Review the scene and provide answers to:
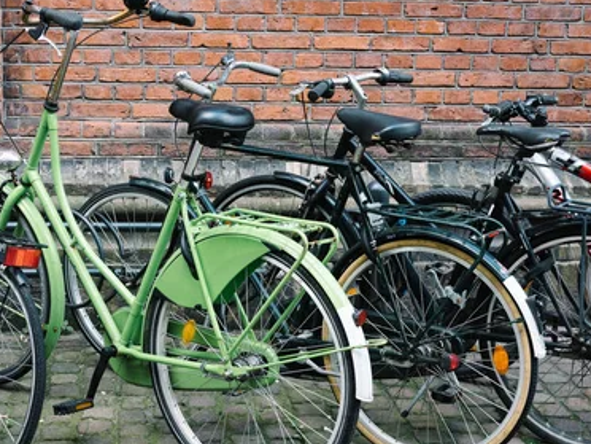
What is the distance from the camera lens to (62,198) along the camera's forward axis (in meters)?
4.34

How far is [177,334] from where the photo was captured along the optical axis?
411 centimetres

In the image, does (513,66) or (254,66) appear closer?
(254,66)

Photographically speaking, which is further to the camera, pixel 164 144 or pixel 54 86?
pixel 164 144

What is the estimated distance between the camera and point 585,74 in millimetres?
6052

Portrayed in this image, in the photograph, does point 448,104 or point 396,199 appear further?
point 448,104

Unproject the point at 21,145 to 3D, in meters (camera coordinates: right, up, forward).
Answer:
(-1.43, 0.40, 5.74)

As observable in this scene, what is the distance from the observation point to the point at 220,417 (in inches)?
178

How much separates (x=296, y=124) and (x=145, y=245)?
111cm

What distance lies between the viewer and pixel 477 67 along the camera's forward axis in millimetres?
5961

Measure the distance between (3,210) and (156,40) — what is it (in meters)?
1.60

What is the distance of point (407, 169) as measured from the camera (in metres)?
5.99

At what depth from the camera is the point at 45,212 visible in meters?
4.50

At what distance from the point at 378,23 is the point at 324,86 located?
133 cm

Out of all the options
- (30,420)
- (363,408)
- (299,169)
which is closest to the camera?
(30,420)

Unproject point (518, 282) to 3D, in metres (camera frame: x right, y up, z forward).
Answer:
(0.84, -0.23, 4.24)

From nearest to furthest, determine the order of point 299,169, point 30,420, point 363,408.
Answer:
point 30,420, point 363,408, point 299,169

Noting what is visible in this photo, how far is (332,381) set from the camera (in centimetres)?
414

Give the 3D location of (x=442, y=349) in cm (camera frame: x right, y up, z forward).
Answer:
(55, -48, 418)

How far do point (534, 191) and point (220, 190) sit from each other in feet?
5.72

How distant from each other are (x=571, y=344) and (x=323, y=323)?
109 cm

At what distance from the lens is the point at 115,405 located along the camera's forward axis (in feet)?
15.4

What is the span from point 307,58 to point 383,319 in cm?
200
